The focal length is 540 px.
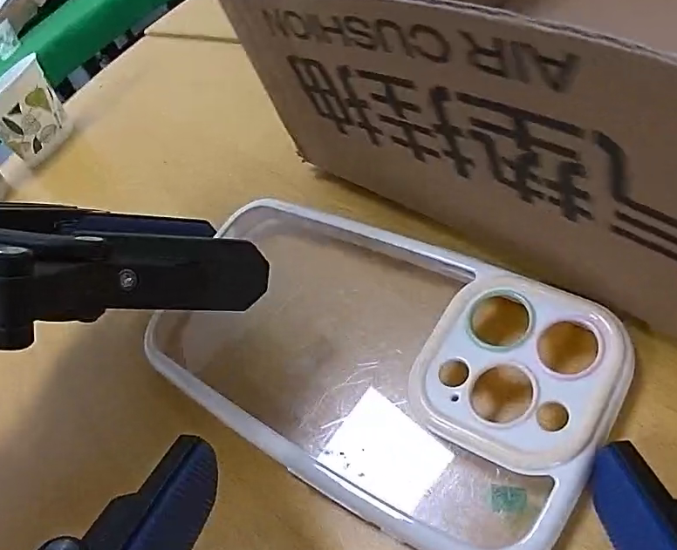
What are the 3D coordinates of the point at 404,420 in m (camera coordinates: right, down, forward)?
(0.019, 0.042, 0.152)

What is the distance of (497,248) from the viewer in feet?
0.560

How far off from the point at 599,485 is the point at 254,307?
13.7cm

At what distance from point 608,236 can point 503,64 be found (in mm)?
52

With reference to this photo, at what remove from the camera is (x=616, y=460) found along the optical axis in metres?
0.098

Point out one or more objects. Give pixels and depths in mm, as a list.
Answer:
- cardboard box [662, 125]: 89 mm

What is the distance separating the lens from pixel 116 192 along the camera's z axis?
31.0 cm

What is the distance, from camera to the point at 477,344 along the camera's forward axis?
14.6cm

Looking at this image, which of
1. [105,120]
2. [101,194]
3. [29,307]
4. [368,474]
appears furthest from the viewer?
[105,120]

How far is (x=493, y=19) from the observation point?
0.101 metres

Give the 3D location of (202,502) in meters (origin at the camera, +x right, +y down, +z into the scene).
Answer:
(-0.031, 0.050, 0.110)

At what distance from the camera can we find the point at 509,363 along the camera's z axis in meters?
0.139

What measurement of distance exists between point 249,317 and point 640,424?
14.0 centimetres

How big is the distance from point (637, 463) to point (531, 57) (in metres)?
0.089

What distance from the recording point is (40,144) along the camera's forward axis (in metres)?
0.391

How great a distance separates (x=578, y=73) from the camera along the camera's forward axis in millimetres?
95

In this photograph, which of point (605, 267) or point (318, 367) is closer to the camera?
point (605, 267)

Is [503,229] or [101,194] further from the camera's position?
[101,194]
